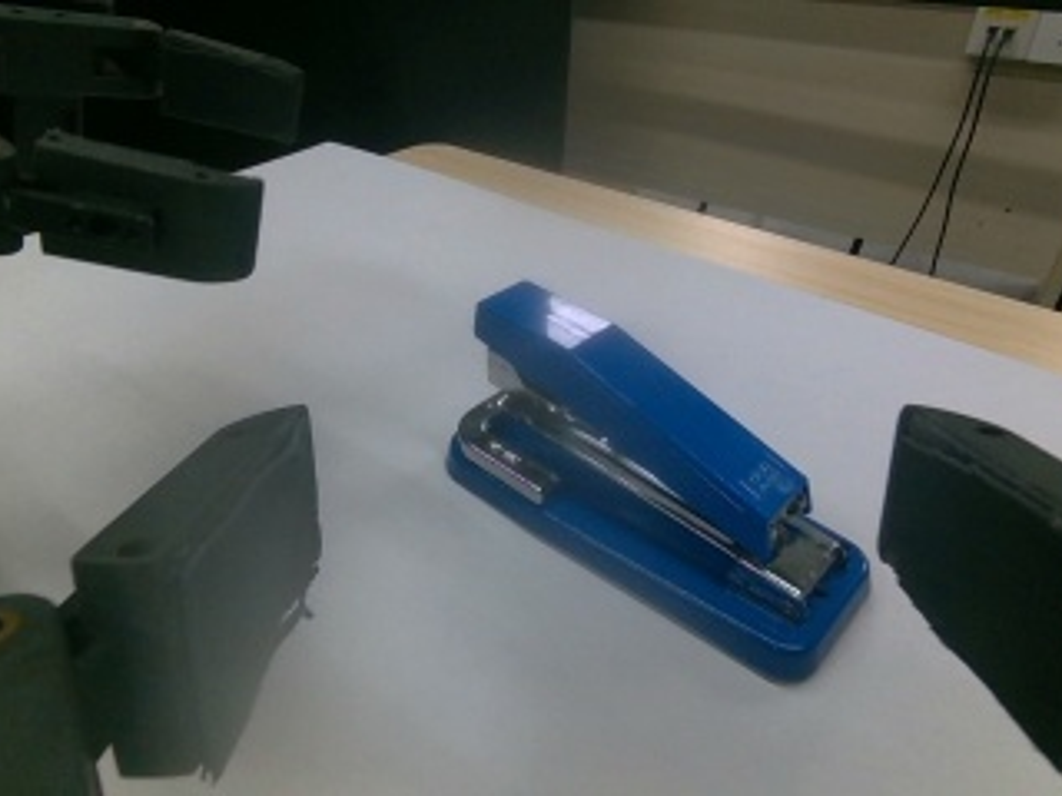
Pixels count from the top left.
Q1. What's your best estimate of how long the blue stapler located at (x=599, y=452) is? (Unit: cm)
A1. 12.8 cm

